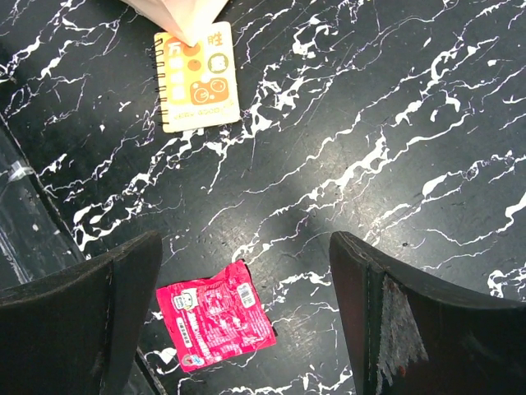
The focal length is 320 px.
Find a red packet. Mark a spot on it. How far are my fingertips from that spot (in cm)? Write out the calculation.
Where the fingertips would meet: pixel (245, 237), depth ≈ 14.9 cm
Red packet: pixel (216, 321), depth ≈ 31.8 cm
Forward = object depth − fingertip depth = 31.8 − 14.9 = 16.9 cm
Right of the fingertips ≈ -3.8 cm
Down from the fingertips ≈ 10.2 cm
Total distance = √(forward² + right² + down²) = √(16.9² + (-3.8)² + 10.2²) = 20.1 cm
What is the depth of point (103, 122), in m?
0.350
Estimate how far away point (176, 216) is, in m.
0.336
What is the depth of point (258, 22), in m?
0.325
